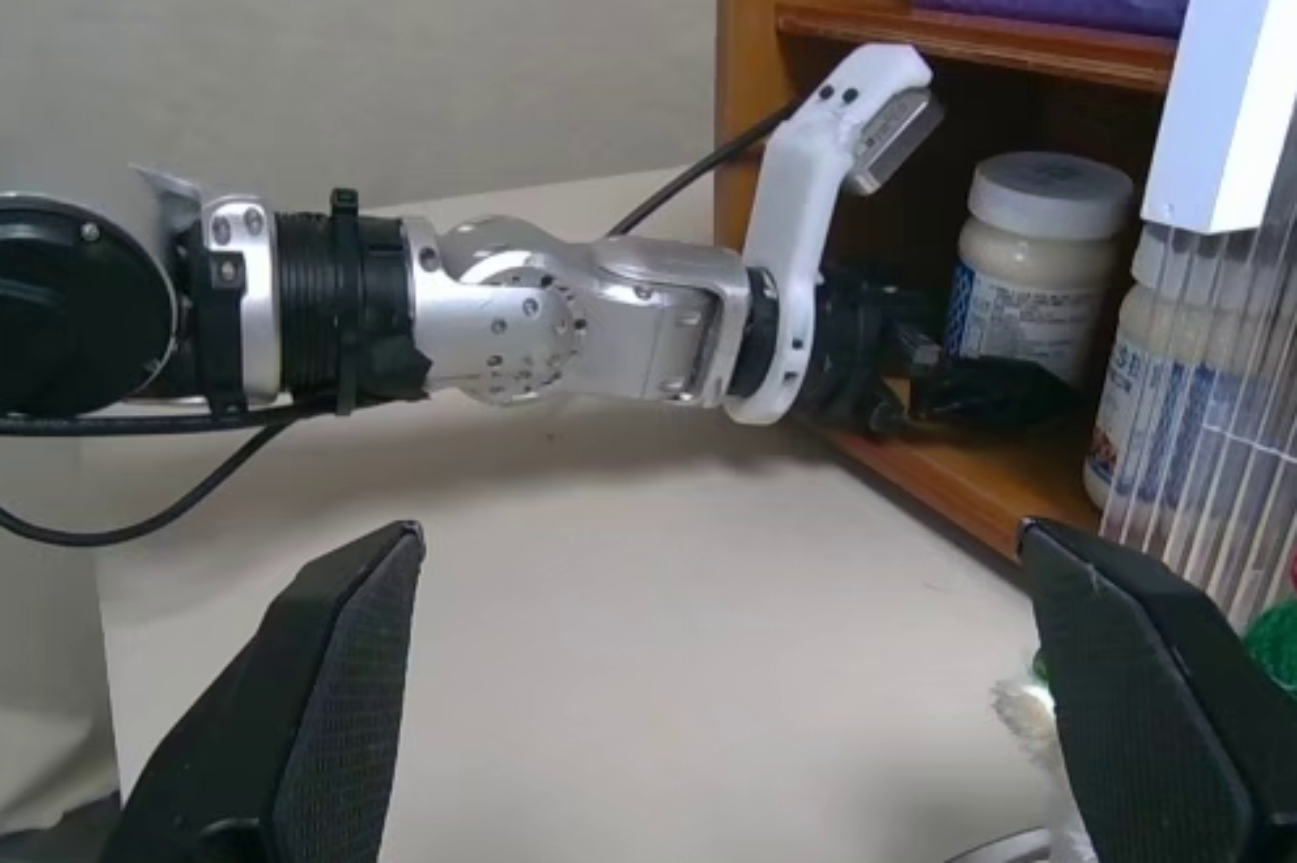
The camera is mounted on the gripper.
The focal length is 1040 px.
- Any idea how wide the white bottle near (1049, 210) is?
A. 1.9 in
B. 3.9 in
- A.
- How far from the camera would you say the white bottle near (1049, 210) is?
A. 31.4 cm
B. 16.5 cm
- A.
